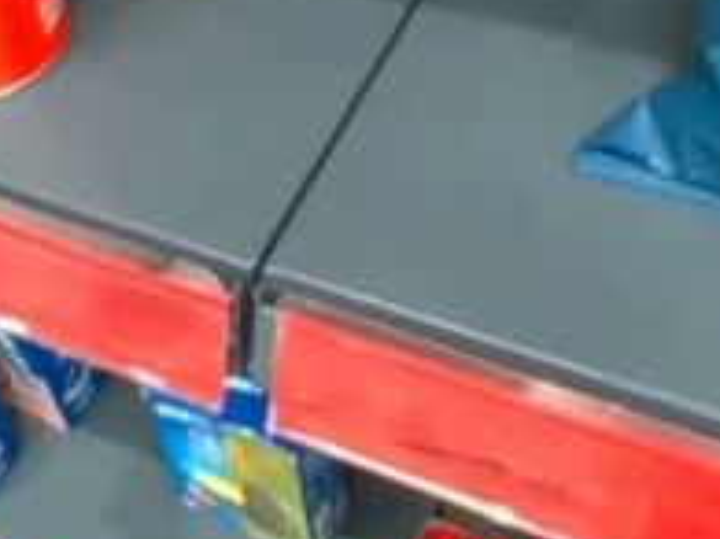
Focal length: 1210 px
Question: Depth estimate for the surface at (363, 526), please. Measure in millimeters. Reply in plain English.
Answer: Measured from the camera, the surface at (363, 526) is 725 millimeters away.

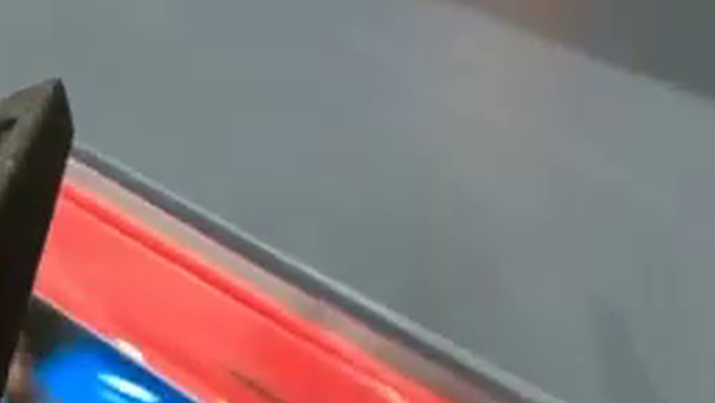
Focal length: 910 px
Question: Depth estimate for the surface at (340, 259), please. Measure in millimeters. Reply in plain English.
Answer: Measured from the camera, the surface at (340, 259) is 256 millimeters away.

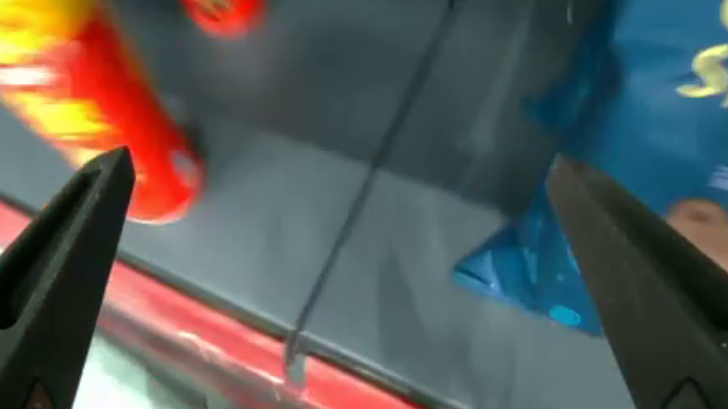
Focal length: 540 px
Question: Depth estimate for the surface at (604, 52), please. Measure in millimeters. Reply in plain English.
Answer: Measured from the camera, the surface at (604, 52) is 233 millimeters away.

